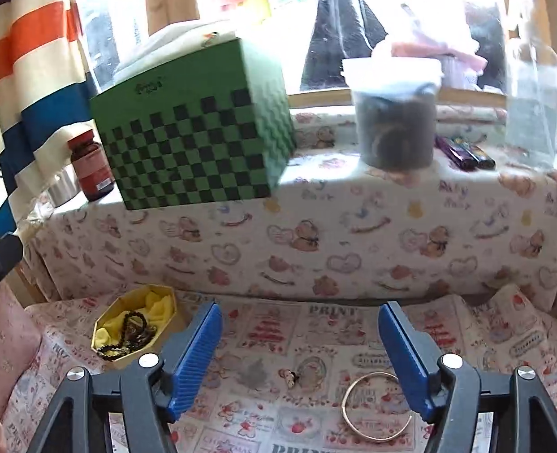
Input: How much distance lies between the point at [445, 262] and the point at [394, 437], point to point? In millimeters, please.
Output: 184 mm.
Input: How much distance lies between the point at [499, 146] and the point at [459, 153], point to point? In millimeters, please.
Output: 98 mm.
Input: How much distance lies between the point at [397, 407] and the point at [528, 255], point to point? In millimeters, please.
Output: 227 mm.
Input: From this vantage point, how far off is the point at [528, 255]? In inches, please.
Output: 8.5 in.
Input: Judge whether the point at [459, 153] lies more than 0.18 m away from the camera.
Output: Yes.
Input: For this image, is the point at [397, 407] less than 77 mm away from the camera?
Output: No.
